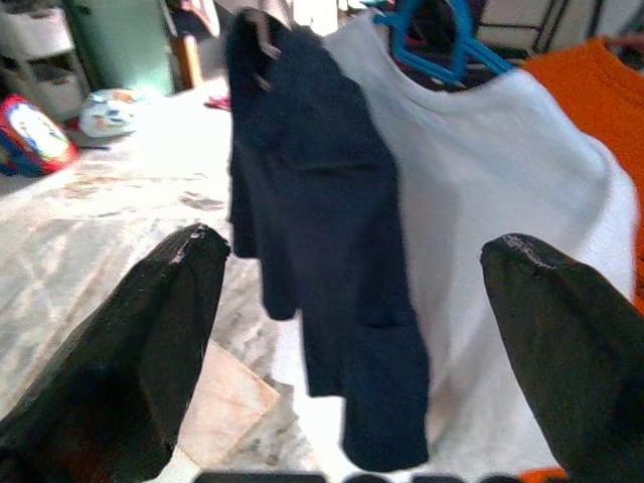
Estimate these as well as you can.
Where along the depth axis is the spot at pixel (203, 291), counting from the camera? 8.6cm
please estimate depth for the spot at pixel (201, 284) 8.5cm
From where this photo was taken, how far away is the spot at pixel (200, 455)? 79.5cm
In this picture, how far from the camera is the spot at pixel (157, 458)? 6.9cm
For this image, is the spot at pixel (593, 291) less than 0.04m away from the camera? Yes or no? no
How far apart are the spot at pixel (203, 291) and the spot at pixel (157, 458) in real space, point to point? 3.2cm
